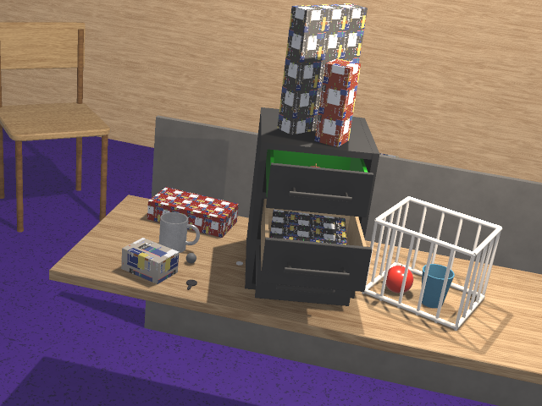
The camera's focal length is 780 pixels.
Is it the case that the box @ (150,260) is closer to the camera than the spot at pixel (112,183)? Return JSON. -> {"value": true}
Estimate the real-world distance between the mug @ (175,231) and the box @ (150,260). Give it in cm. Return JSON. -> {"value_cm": 16}
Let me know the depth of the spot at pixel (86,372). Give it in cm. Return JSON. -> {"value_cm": 261}
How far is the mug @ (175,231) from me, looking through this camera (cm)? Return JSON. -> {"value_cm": 206}
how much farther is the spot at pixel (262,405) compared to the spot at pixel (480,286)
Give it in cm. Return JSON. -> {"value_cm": 57}
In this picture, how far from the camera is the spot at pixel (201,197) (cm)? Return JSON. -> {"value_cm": 230}
